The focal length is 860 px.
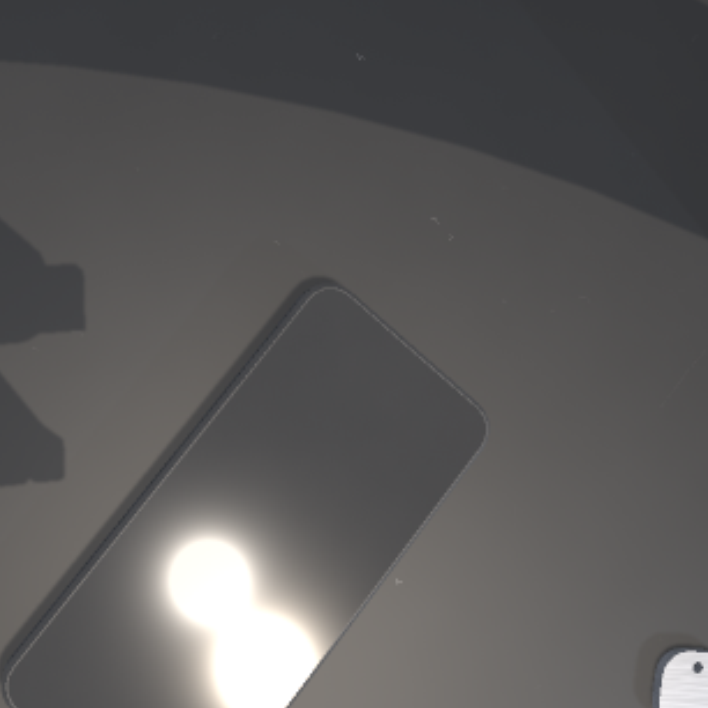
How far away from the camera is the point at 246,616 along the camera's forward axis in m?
0.252

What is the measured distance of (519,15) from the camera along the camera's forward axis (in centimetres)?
29.2

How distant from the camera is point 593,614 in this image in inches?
11.68

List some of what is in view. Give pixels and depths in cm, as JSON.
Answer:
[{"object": "key", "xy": [690, 704], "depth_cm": 30.3}, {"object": "phone", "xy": [248, 556], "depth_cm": 25.3}]

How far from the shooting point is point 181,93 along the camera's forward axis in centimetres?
25.8

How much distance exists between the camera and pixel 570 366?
0.296 m

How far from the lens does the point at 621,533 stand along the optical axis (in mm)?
301

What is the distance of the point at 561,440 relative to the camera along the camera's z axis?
29.4cm

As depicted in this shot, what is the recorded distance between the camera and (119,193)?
9.90 inches
